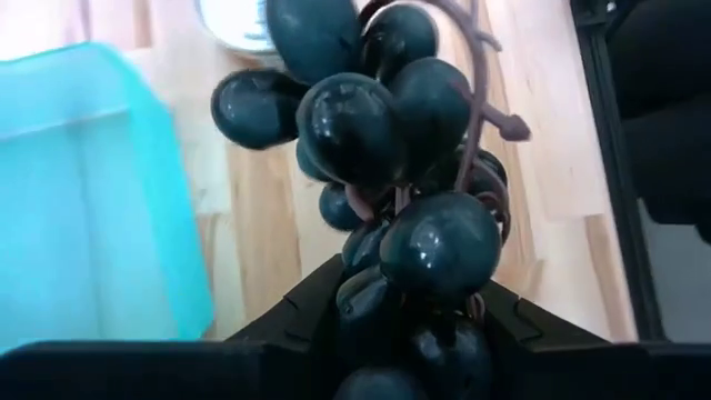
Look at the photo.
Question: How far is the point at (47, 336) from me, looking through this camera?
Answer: It's about 24.4 cm away.

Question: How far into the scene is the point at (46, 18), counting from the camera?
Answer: The depth is 26.2 cm.

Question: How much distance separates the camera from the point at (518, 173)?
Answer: Estimated at 26.4 cm.

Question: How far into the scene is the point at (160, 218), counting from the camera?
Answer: Its depth is about 19.3 cm.

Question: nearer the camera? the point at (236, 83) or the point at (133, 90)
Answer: The point at (236, 83).

